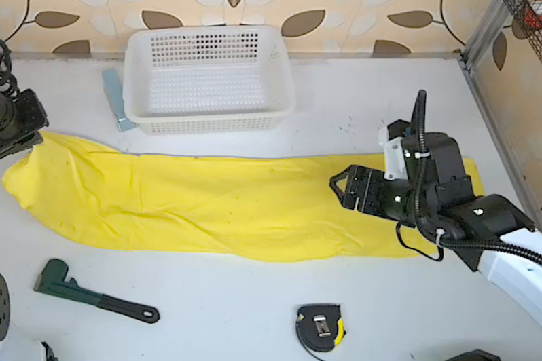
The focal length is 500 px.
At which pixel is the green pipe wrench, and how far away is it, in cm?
(55, 279), 86.7 cm
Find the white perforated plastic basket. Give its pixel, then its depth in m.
(175, 79), 1.190 m
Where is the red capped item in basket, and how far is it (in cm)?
(541, 15), 82.6 cm
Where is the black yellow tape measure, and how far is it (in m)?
(321, 328), 0.804 m
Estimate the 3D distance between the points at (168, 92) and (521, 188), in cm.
78.5
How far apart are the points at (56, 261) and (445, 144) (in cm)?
66.5
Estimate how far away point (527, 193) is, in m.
1.052
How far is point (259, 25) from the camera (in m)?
1.192
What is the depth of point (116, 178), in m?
1.001
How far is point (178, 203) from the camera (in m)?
0.966
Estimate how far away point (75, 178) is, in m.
0.899
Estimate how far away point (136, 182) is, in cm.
99.0
